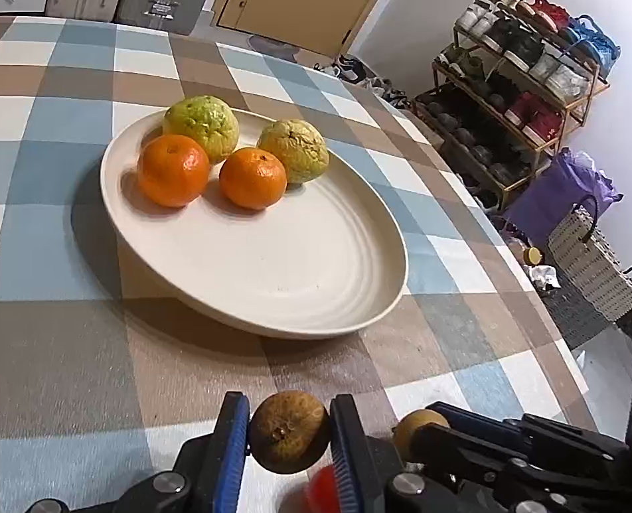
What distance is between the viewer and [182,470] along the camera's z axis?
0.09 metres

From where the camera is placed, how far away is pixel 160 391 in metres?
0.16

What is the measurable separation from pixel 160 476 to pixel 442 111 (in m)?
1.92

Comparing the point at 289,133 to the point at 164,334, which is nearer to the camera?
the point at 164,334

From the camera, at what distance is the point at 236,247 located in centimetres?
23.2

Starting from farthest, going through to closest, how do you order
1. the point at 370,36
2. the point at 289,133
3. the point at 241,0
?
the point at 370,36 → the point at 241,0 → the point at 289,133

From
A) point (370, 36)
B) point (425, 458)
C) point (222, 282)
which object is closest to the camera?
point (425, 458)

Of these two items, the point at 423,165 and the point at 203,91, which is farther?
the point at 423,165

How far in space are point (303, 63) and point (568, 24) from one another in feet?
4.81

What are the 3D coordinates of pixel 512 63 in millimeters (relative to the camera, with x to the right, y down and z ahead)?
(797, -798, 1391)

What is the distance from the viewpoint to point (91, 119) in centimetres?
25.6

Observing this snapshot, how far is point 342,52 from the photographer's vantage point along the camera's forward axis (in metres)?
2.57

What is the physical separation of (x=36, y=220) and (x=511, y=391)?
13.28 inches

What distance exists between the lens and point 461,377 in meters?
0.26

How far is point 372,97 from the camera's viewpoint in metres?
0.60

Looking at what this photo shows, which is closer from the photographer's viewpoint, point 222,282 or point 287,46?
point 222,282

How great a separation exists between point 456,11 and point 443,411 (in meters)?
2.43

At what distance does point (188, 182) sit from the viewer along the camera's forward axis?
21.2 centimetres

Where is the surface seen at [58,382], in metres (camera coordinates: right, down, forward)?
(-0.103, 0.049, 0.135)

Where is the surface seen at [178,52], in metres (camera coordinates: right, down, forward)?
(-0.150, -0.237, 0.406)

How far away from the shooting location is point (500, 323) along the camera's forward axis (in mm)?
331

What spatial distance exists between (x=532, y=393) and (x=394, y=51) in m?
2.52

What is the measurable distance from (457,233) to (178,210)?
287 millimetres
